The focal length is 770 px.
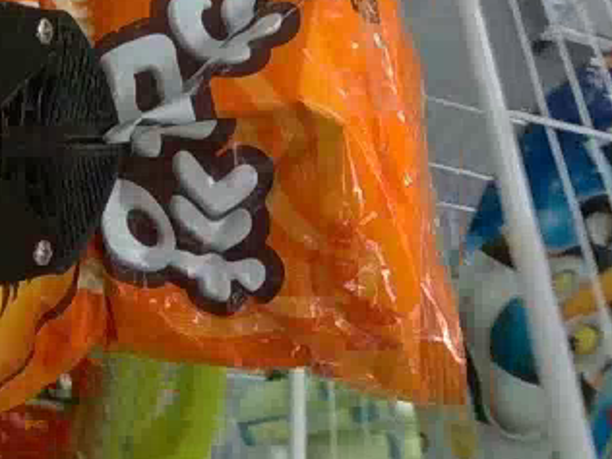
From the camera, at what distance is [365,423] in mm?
780

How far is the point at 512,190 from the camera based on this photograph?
0.304 meters

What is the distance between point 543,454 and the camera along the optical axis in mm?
442

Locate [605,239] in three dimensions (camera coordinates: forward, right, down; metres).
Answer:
(0.442, 0.177, 0.006)

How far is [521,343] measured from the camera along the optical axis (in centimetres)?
46.8

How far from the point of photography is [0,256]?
14.6cm

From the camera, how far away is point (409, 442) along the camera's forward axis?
788mm

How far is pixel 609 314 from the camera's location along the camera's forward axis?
16.73 inches

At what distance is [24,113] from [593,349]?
1.200 feet

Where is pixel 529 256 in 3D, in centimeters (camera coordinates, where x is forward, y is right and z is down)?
(28.7, 8.5, 1.0)

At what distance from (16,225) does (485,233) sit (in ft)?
1.381

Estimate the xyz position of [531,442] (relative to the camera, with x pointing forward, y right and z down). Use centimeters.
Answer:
(44.8, 13.1, 12.3)

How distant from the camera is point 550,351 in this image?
265 millimetres

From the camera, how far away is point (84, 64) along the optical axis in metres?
0.169
